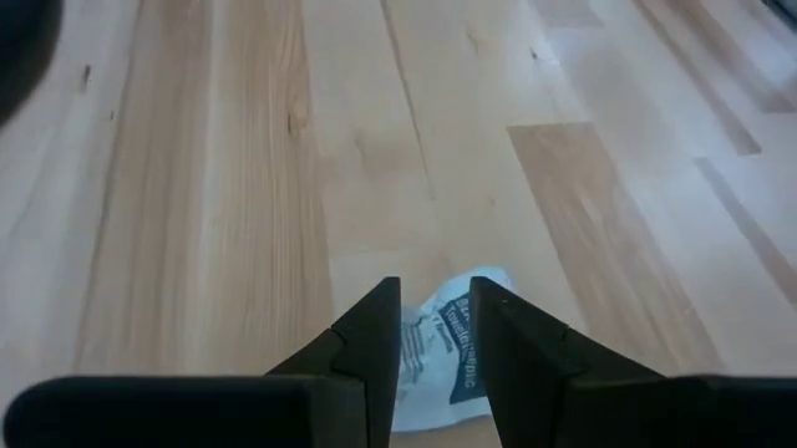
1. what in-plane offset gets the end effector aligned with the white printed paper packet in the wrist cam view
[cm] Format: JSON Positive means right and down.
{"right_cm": 0.2, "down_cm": 3.4}
